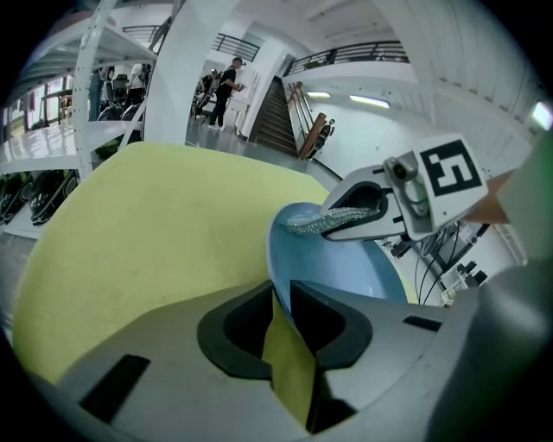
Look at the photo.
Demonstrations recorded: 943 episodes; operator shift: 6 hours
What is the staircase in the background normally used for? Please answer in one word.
Climbing
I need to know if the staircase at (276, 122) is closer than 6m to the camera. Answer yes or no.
Yes
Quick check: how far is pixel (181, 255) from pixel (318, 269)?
0.160m
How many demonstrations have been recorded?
A total of 943 episodes have been recorded.
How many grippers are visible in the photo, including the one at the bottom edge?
Two grippers
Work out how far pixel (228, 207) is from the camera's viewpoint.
0.197m
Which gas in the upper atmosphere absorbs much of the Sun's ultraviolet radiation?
Ozone absorbs much of the Sun's ultraviolet radiation.
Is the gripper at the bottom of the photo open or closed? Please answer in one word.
Closed
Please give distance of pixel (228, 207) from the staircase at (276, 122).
3.839m
